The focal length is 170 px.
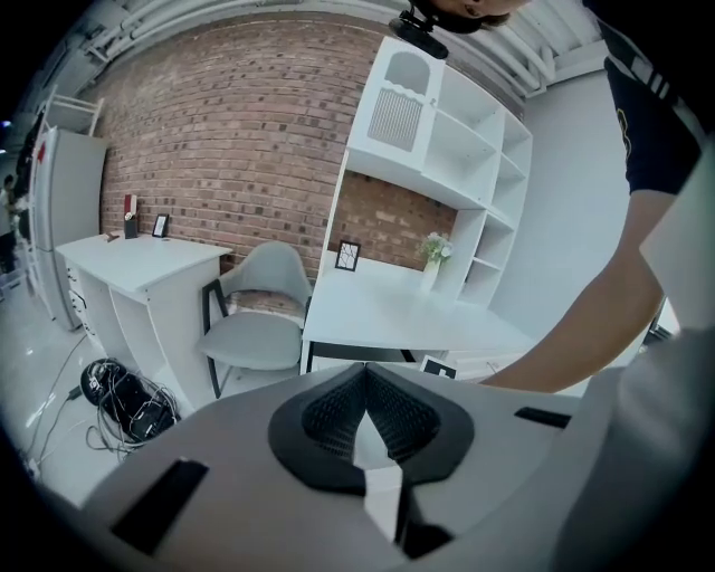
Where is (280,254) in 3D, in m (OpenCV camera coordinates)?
(-0.428, -0.159, 0.848)

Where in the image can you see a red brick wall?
(225,135)

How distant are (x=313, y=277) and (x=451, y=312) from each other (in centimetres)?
75.3

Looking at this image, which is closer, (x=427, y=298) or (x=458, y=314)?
(x=458, y=314)

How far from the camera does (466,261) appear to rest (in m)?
0.782

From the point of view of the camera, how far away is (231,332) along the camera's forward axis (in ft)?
2.098

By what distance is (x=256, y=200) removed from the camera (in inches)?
30.09

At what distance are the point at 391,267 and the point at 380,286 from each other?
8.54 inches

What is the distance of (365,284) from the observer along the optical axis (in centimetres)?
74.9

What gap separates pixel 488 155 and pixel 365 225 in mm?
770

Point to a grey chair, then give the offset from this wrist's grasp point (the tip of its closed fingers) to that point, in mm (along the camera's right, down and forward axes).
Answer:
(258, 318), offset (-536, 128, 677)

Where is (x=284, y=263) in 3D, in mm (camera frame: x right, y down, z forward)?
(-410, -112, 856)

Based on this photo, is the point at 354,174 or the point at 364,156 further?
the point at 354,174

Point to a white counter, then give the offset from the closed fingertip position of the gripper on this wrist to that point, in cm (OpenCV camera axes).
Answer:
(391, 307), offset (9.8, 3.0, 47.1)

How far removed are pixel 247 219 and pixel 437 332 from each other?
1.036 m

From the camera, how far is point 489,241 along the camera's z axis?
915 mm

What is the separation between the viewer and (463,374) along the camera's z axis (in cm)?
49.0

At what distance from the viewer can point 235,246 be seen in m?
0.823

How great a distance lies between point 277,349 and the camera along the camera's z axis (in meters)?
0.646

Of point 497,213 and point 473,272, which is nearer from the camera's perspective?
point 497,213
